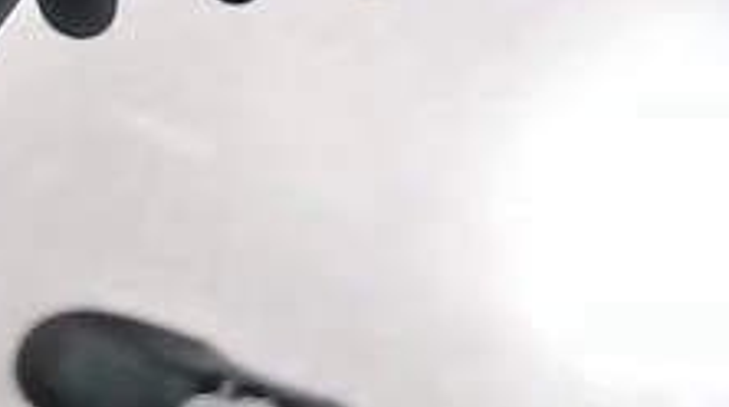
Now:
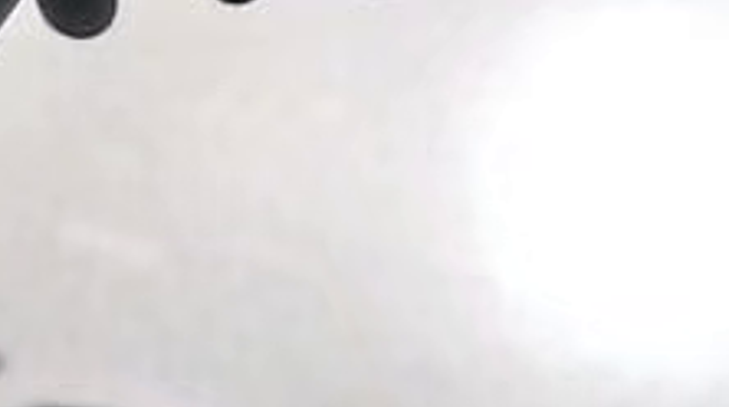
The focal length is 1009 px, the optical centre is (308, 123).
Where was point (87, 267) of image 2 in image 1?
[150, 174]
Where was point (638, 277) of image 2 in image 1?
[685, 268]
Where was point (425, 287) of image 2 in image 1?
[474, 244]
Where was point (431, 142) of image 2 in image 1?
[502, 106]
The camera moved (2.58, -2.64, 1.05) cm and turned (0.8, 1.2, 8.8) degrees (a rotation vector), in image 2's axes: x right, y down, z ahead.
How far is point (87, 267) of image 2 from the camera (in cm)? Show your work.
Match in image 1: (150, 174)
Lens distortion: small
With the camera's turn undone = (150, 174) rotated by (-0.8, -1.2, -8.8) degrees = (139, 214)
Parallax in y = 214 - 267 = -53 px
Pixels from centre = 214 - 123 = 91 px
Depth = (focal length · move down - pixels from centre · move ahead) / parallax = (1009 · (-2.64) - 91 · 1.05) / (-53) = (-2663.76 - 95.55) / (-53) = -2759.31 / (-53) = 52.1 cm
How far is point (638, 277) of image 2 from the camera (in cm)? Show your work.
Match in image 1: (685, 268)
Lens distortion: small
With the camera's turn undone = (685, 268) rotated by (-0.8, -1.2, -8.8) degrees = (680, 224)
Parallax in y = 224 - 277 = -53 px
Pixels from centre = 224 - 123 = 101 px
Depth = (focal length · move down - pixels from centre · move ahead) / parallax = (1009 · (-2.64) - 101 · 1.05) / (-53) = (-2663.76 - 106.05) / (-53) = -2769.81 / (-53) = 52.3 cm
